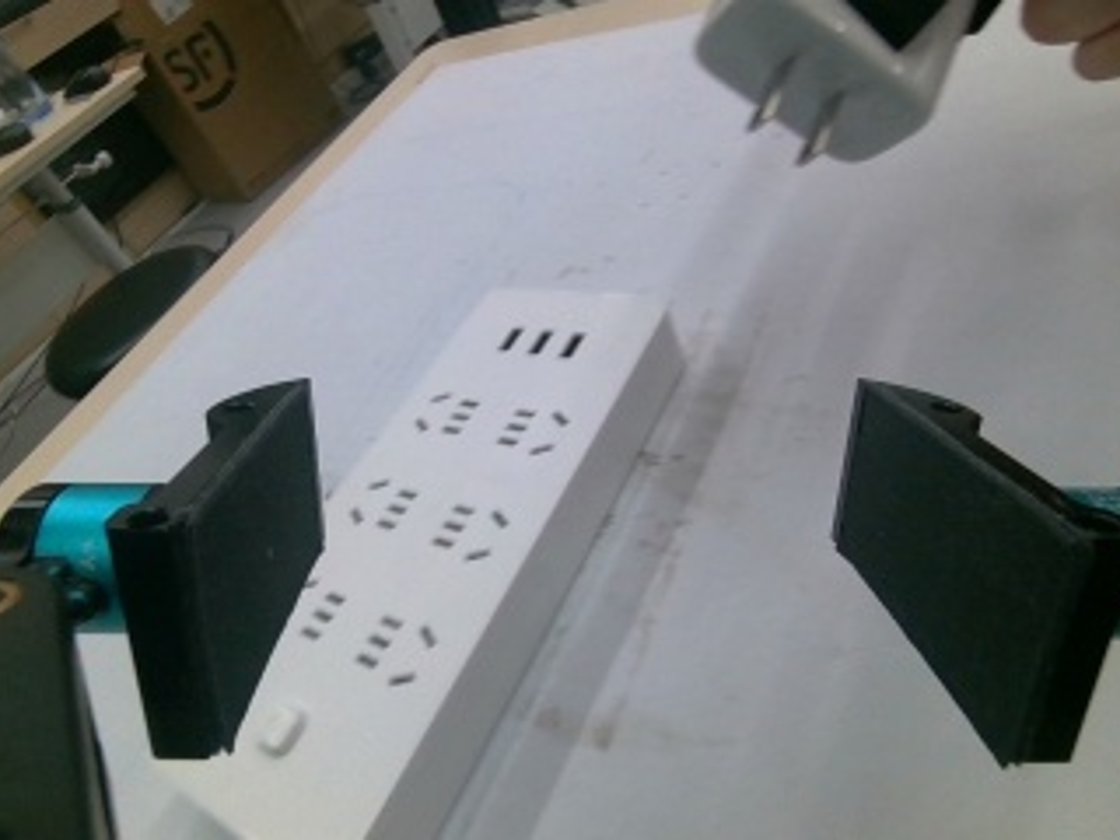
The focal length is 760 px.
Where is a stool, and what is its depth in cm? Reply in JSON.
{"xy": [117, 316], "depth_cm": 114.1}
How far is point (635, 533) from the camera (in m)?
0.251
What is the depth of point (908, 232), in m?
0.300
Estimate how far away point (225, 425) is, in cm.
9.2
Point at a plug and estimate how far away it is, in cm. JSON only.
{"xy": [834, 61], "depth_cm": 17.6}
